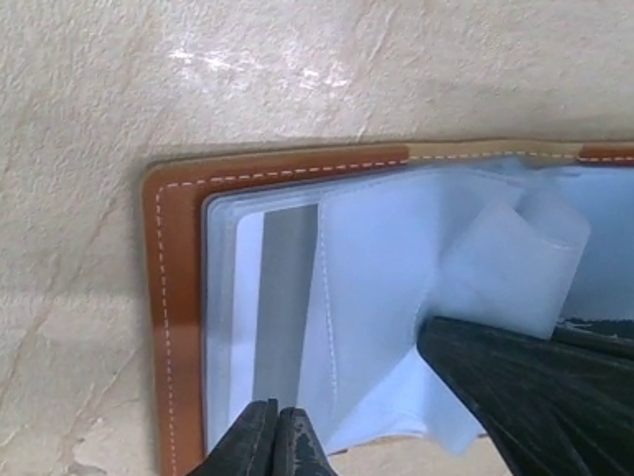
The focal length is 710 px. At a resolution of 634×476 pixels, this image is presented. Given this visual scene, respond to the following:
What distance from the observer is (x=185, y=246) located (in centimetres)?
15.2

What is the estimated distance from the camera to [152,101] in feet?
0.444

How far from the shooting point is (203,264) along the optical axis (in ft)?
0.506

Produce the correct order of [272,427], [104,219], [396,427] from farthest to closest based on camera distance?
[396,427] → [104,219] → [272,427]

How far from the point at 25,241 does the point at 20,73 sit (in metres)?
0.035

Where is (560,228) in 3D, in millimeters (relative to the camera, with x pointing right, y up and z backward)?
(52, 2, -152)

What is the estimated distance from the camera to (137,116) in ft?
0.446

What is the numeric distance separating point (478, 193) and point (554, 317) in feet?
0.107

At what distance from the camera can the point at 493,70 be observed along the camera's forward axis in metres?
0.156

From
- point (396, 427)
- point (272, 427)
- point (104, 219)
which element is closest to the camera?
point (272, 427)

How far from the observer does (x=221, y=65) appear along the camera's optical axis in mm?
136

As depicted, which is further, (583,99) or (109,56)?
(583,99)

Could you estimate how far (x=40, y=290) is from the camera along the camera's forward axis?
15.0 cm

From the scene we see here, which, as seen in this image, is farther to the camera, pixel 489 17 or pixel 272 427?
pixel 489 17

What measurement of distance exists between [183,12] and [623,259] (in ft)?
0.414

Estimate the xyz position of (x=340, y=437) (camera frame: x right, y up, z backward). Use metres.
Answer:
(0.007, -0.057, -0.199)

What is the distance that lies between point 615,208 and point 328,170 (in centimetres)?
7.5

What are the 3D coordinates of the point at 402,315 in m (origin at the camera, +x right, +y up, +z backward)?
(0.022, -0.020, -0.178)

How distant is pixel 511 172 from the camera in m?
0.163

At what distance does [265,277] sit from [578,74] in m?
0.084

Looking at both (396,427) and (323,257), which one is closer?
(323,257)

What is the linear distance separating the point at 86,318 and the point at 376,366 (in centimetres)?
7.5

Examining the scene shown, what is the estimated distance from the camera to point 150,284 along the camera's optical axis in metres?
0.156
